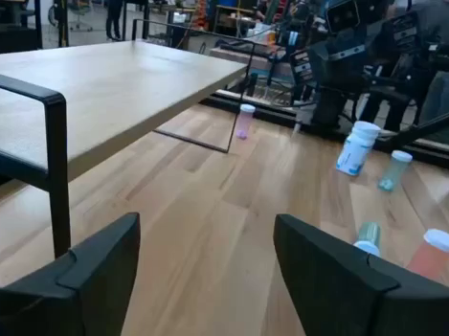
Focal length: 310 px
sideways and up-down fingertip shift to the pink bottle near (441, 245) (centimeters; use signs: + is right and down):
(22.5, 10.2)
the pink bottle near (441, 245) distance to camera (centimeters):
28.2
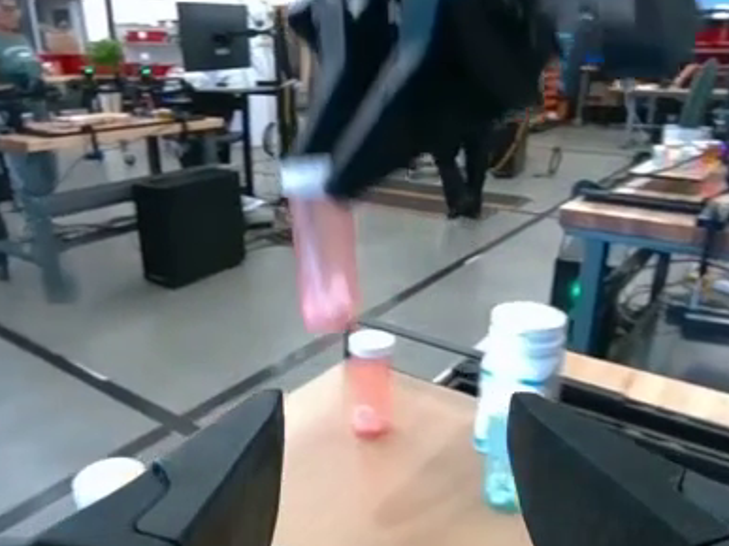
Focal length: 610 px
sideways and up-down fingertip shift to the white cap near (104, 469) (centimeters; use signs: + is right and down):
(-10.9, 8.5)
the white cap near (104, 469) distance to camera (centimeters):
24.2
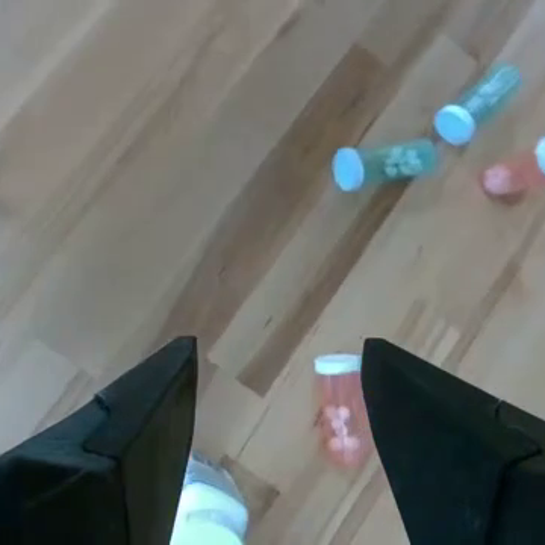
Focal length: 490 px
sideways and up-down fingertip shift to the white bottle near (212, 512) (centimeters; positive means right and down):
(-2.5, 12.5)
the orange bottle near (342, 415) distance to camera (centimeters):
30.5
